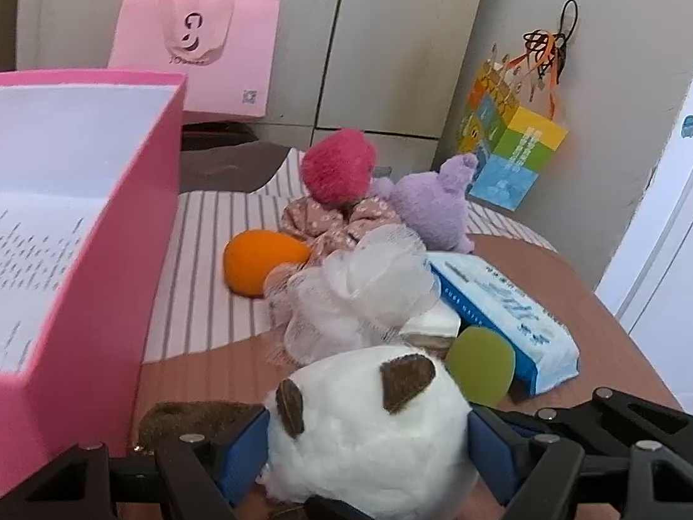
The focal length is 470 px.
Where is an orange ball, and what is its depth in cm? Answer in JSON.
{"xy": [260, 261], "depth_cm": 26.9}
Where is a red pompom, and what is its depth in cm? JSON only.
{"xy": [338, 167], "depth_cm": 30.6}
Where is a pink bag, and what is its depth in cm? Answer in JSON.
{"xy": [197, 57], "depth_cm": 74.3}
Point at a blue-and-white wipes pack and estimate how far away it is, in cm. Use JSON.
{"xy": [511, 321], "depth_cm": 27.6}
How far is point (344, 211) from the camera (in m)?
0.32
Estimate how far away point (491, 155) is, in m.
0.77
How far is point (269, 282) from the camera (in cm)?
25.7
